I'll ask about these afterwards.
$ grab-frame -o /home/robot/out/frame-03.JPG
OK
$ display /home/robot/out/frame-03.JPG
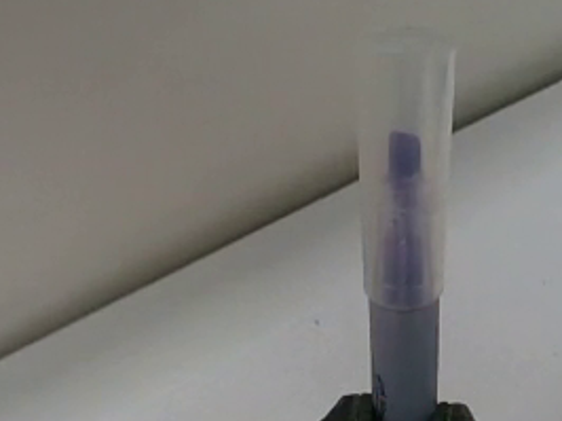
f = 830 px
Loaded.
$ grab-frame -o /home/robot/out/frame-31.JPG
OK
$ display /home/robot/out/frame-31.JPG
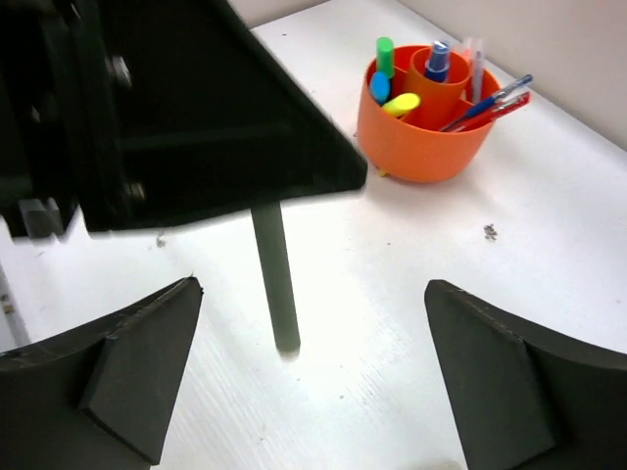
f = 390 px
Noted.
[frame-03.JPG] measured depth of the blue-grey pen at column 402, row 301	0.128 m.
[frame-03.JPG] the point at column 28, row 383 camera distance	0.342 m.
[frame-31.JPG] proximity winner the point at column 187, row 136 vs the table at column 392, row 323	The point at column 187, row 136.
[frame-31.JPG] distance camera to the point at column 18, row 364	0.066 m.
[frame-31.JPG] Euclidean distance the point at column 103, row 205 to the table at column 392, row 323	0.313 m.
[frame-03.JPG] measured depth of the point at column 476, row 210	0.338 m.
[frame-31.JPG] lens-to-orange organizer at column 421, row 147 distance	0.389 m.
